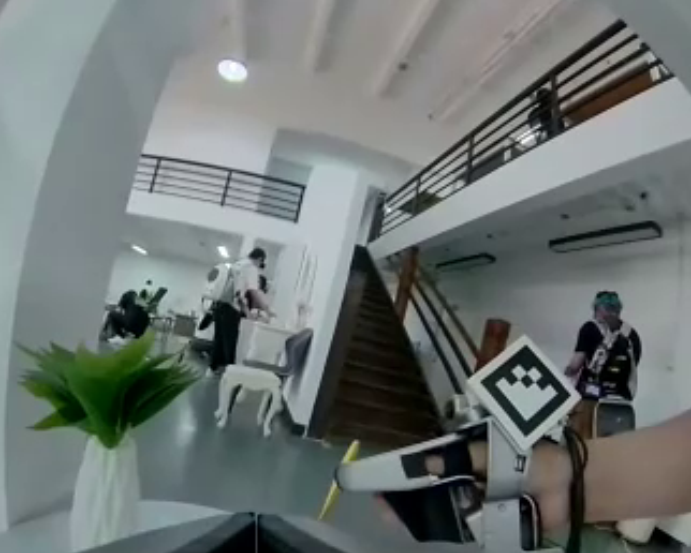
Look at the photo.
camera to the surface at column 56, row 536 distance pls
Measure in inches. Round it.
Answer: 9 in
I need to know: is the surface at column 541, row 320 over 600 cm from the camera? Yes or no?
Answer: No
